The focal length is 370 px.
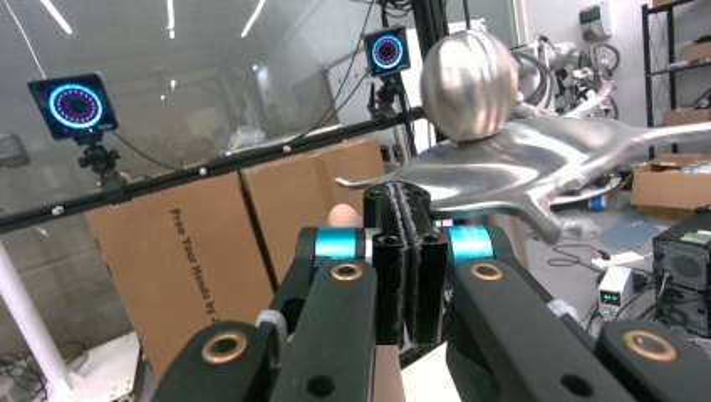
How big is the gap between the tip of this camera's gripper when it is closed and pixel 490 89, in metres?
0.05

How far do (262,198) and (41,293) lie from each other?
58.50 inches

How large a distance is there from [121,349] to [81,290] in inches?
17.92

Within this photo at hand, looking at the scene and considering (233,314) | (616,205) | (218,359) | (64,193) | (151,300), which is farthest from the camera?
(616,205)

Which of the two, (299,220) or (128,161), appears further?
(128,161)

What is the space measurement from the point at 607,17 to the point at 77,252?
392.0cm

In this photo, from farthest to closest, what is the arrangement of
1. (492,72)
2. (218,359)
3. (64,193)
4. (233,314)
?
(64,193) → (233,314) → (492,72) → (218,359)

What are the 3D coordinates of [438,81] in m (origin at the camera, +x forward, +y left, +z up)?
(0.118, -0.027, 0.039)

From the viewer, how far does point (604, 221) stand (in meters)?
2.32

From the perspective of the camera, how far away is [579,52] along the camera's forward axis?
9.095ft

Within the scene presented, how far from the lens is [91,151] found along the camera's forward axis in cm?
85.6

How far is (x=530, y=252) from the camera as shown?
219.9cm

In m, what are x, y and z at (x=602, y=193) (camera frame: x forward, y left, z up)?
(2.536, -1.729, 0.044)

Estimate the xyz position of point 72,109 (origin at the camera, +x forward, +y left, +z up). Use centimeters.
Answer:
(80.3, 62.9, 20.0)

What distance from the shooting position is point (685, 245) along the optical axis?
1252 mm

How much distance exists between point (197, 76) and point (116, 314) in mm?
1576

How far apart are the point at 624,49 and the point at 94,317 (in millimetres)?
4018

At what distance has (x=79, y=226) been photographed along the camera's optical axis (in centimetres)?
212.4

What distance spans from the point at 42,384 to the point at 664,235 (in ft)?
9.36

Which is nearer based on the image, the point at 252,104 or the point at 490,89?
the point at 490,89

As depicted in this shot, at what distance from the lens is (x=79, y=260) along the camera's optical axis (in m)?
2.14

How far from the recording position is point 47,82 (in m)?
0.78

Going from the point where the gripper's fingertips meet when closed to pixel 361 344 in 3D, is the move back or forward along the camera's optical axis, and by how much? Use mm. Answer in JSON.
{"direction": "back", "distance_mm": 60}

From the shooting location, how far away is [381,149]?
2231 millimetres

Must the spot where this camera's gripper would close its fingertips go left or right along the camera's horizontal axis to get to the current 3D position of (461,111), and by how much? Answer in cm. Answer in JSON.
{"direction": "right", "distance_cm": 2.6}

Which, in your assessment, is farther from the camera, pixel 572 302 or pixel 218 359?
pixel 572 302

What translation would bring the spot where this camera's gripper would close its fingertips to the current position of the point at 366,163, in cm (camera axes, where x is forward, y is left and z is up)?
(189.7, -4.8, 20.7)
